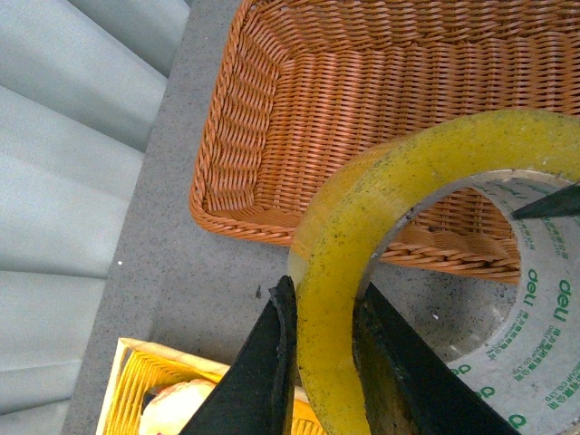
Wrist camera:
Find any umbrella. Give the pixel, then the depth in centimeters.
This photo doesn't show any umbrella.
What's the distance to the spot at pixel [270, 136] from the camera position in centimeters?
approximately 37.8 cm
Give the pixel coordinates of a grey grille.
I don't see any grey grille in this image.
